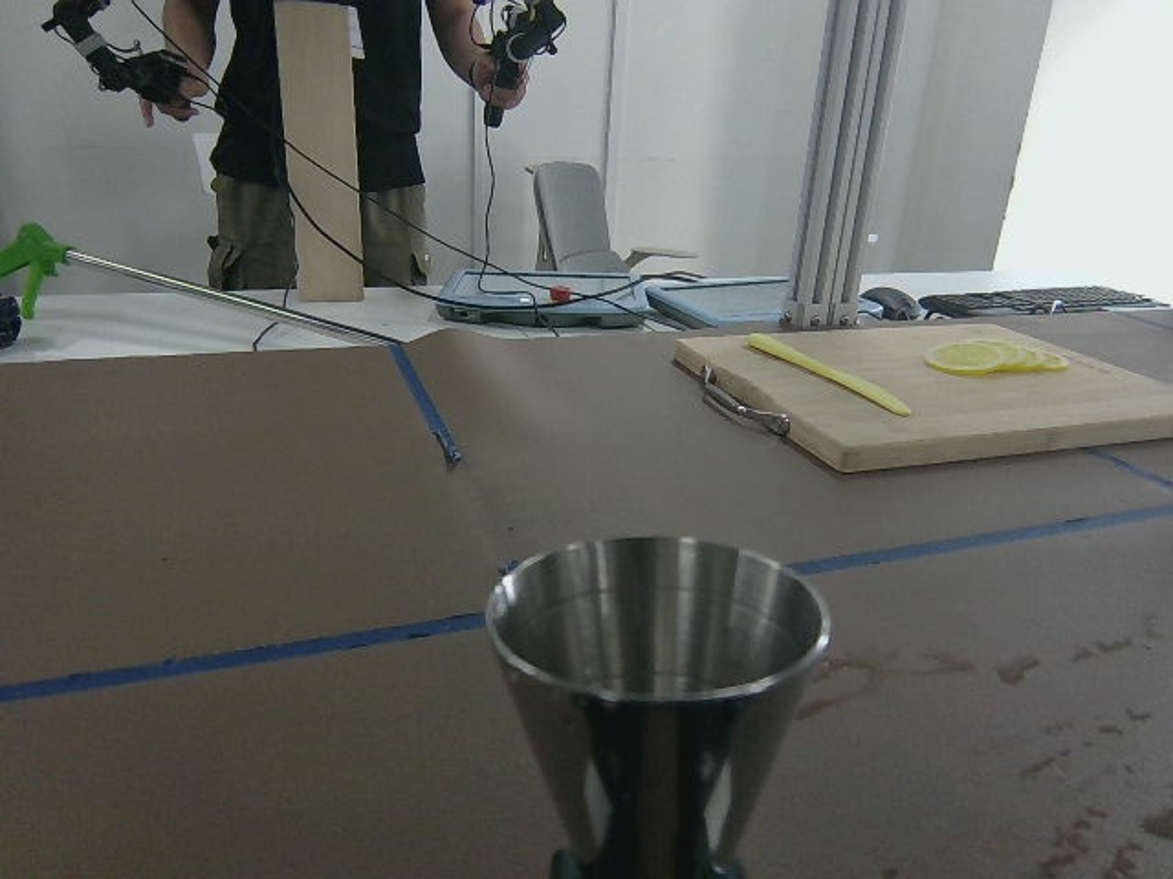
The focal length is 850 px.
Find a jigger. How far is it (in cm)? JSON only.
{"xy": [657, 658], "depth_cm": 18.1}
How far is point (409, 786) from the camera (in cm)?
26.2
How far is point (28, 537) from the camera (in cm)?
38.9
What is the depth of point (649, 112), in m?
2.67
